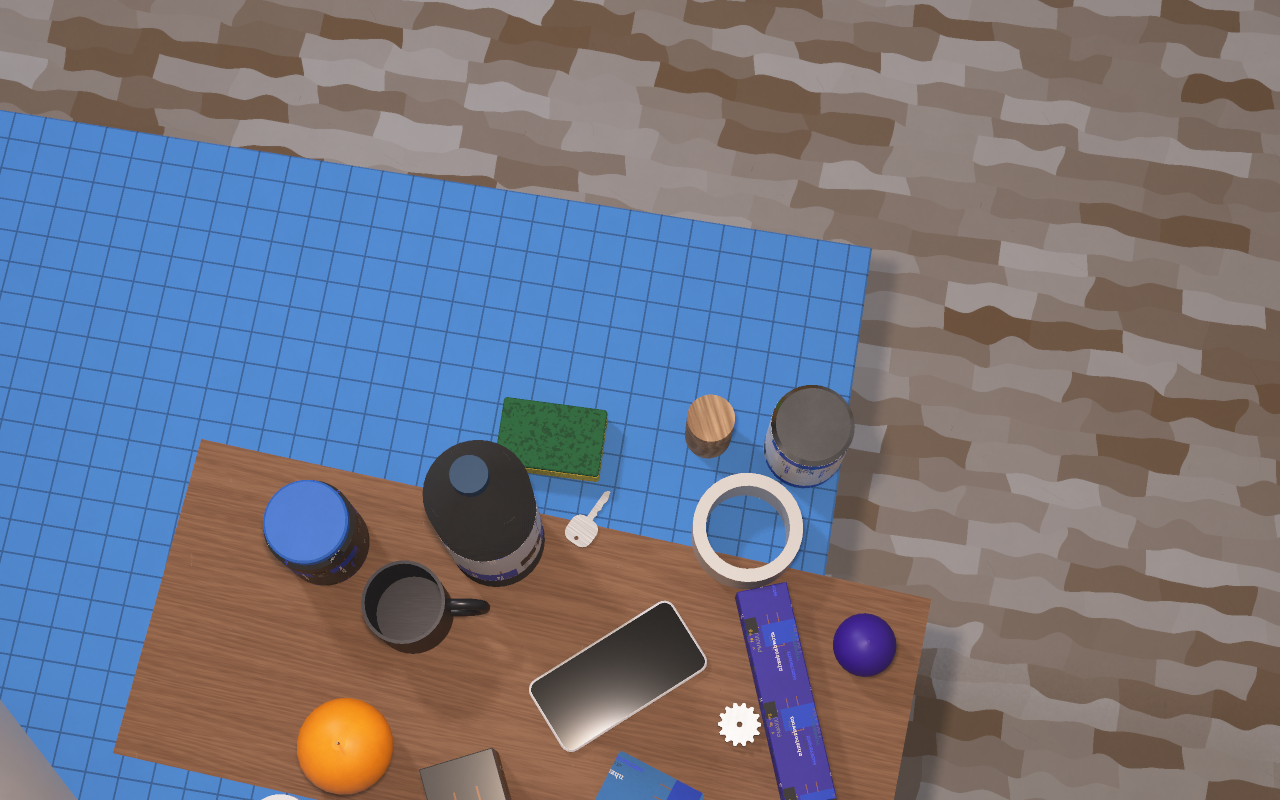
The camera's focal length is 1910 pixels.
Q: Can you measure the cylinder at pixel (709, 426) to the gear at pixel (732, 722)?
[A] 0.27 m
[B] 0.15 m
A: A
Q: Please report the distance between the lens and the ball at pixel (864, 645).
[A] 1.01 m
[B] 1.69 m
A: B
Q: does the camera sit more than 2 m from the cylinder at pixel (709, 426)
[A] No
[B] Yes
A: A
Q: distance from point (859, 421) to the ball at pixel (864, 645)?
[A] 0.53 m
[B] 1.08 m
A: B
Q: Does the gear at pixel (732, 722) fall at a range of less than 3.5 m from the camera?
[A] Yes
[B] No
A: A
